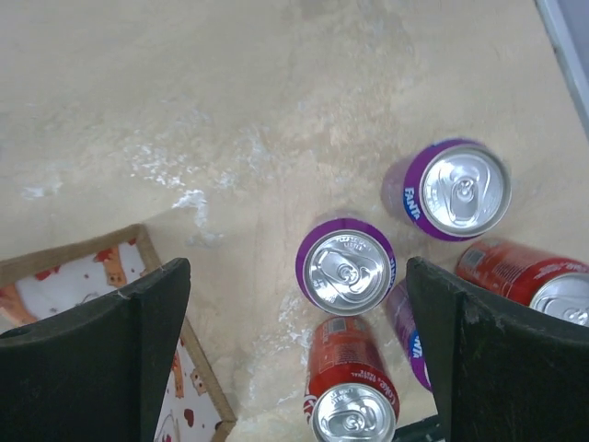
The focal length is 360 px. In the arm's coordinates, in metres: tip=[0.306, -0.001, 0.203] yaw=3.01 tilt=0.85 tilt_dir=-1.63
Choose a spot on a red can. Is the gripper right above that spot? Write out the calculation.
Red can: pixel (351, 404)
Going straight down, the gripper lands at: (309, 245)
Offset right in the image ≈ 0.028 m
Offset up in the image ≈ -0.102 m
Image right, in the arm's axes = (cos(yaw), sin(yaw)) = (cos(3.01), sin(3.01)) = (-0.991, 0.131)
Image up, in the arm's axes = (-sin(yaw), cos(yaw)) = (-0.131, -0.991)
Move = offset right × image right + offset up × image up = 0.028 × (-0.991, 0.131) + (-0.102) × (-0.131, -0.991) = (-0.014, 0.105) m
Goal = tip + move = (0.306, -0.001) + (-0.014, 0.105) = (0.292, 0.104) m
Distance to move = √((-0.014)² + 0.105²) = 0.106 m
Lined up (within 0.02 m)? 0.106 ≥ 0.02, so no
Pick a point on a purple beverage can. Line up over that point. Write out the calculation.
Purple beverage can: pixel (451, 189)
Going straight down, the gripper lands at: (309, 245)
Offset right in the image ≈ 0.085 m
Offset up in the image ≈ 0.034 m
Image right, in the arm's axes = (cos(yaw), sin(yaw)) = (cos(3.01), sin(3.01)) = (-0.991, 0.131)
Image up, in the arm's axes = (-sin(yaw), cos(yaw)) = (-0.131, -0.991)
Move = offset right × image right + offset up × image up = 0.085 × (-0.991, 0.131) + 0.034 × (-0.131, -0.991) = (-0.089, -0.023) m
Goal = tip + move = (0.306, -0.001) + (-0.089, -0.023) = (0.217, -0.024) m
Distance to move = √((-0.089)² + (-0.023)²) = 0.092 m
Lined up before the move (within 0.02 m)? 0.092 ≥ 0.02, so no
